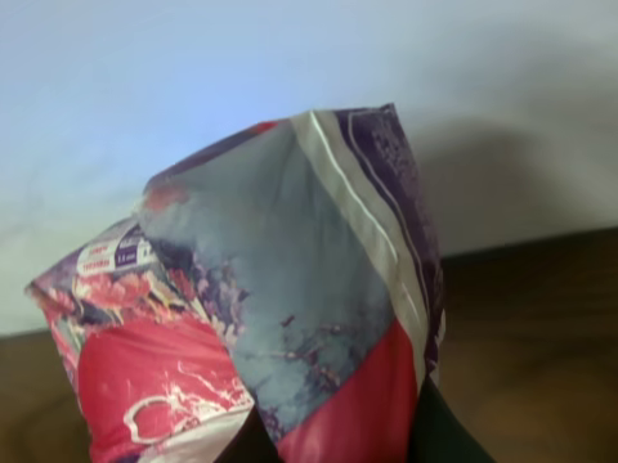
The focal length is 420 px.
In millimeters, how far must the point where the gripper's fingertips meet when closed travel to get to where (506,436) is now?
181

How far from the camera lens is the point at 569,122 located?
0.166 metres

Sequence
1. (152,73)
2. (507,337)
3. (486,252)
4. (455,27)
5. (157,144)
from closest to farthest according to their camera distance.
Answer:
1. (455,27)
2. (152,73)
3. (157,144)
4. (507,337)
5. (486,252)

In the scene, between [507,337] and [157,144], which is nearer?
[157,144]

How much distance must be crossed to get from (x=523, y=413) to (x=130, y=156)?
0.836 feet

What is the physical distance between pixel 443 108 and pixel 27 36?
6.85 inches

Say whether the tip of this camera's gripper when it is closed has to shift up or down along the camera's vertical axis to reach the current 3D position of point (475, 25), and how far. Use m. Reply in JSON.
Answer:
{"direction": "up", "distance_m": 0.104}

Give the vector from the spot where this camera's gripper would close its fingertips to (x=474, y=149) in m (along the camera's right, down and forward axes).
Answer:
(0.068, -0.071, 0.088)

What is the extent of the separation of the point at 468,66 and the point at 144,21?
4.94 inches

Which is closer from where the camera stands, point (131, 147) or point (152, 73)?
point (152, 73)

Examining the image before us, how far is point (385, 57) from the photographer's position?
0.505ft

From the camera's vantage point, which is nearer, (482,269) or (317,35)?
(317,35)

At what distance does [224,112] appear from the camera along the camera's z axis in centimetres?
19.4

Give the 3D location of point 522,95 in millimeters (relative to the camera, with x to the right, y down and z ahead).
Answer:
(83, -53, 157)

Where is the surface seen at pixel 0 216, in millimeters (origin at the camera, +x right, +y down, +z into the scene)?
(-200, -10, 283)

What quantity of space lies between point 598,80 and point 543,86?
0.063 ft

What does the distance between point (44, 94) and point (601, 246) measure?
31.6 cm

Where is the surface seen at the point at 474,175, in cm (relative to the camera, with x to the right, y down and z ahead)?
(8.0, -2.7, 19.7)

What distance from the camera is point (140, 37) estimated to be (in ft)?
0.564

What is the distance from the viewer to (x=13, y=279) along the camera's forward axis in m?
0.357

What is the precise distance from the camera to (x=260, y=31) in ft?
0.528

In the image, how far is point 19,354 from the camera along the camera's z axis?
45.4 cm

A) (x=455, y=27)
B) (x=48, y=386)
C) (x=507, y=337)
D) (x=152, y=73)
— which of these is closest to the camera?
(x=455, y=27)

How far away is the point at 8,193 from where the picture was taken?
0.262m

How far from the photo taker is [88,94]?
0.197 m

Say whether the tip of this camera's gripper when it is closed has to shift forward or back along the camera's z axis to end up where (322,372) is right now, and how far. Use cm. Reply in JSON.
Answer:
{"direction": "back", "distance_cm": 3.8}
